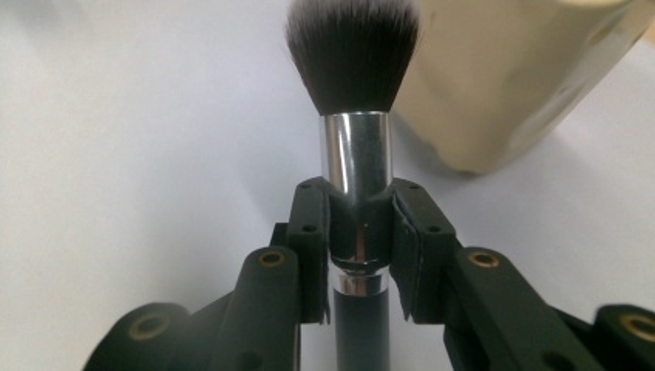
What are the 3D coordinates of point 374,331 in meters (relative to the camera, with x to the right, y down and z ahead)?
(0.012, 0.037, 0.083)

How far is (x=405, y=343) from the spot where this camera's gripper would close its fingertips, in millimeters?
81

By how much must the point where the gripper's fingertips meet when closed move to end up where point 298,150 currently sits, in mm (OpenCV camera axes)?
(-26, -27, 92)

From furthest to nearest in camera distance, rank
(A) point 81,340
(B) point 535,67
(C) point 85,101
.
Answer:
(C) point 85,101
(A) point 81,340
(B) point 535,67

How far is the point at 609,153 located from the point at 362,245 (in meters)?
0.196

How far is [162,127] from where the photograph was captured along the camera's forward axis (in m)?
0.217

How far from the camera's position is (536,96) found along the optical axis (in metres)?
0.129

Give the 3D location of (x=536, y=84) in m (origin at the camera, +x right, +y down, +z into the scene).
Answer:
(0.078, -0.037, 0.124)

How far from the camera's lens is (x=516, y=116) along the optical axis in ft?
0.459

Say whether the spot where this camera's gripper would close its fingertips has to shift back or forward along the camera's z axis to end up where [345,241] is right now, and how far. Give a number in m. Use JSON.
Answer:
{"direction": "back", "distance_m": 0.028}

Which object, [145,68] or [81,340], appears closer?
[81,340]

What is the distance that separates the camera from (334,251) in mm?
86

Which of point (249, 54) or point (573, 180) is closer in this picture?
point (573, 180)

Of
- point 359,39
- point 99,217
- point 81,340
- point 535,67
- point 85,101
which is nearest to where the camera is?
point 359,39

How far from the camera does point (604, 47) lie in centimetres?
12.0

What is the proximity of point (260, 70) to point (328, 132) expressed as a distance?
17.8cm

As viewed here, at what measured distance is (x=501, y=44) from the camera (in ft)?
0.387

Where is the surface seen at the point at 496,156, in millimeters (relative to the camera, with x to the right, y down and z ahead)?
(86, -14, 170)

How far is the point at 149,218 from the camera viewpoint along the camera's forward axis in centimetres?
18.6

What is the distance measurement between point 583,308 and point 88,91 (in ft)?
1.061

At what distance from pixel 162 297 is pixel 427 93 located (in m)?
0.166

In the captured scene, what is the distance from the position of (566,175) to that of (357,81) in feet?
0.563

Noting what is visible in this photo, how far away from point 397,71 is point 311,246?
4.6 cm

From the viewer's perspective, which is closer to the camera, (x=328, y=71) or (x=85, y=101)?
(x=328, y=71)

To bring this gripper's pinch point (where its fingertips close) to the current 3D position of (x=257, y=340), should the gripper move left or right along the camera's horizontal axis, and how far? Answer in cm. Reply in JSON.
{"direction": "left", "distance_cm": 1.9}

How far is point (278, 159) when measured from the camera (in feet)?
0.661

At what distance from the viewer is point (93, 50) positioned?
0.256m
